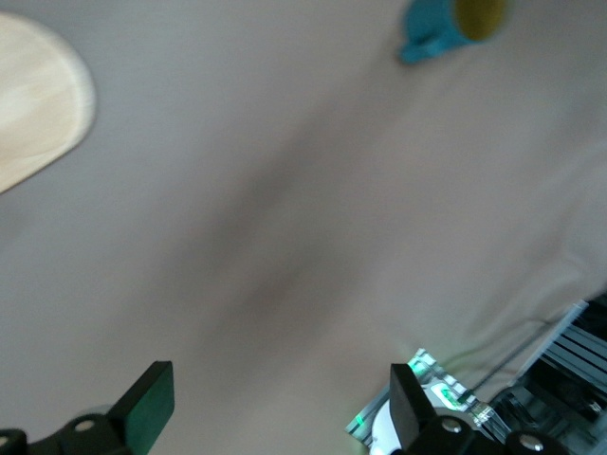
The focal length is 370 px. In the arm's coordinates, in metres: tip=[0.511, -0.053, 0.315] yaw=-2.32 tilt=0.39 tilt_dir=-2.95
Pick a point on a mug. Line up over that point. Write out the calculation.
Mug: pixel (439, 26)
Where the gripper would land: (215, 206)
Error right in the image ≈ 0.257 m
Error up in the image ≈ 0.198 m
Image right, in the arm's axes = (cos(yaw), sin(yaw)) = (cos(-2.32), sin(-2.32)) = (-0.681, -0.732)
Image up, in the arm's axes = (-sin(yaw), cos(yaw)) = (0.732, -0.681)
Move = error right × image right + error up × image up = 0.257 × (-0.681, -0.732) + 0.198 × (0.732, -0.681) = (-0.030, -0.323) m
New position = tip + move = (0.511, -0.053) + (-0.030, -0.323) = (0.481, -0.376) m
Distance to move = √((-0.030)² + (-0.323)²) = 0.324 m
Lined up before moving (within 0.02 m)? 0.324 ≥ 0.02, so no
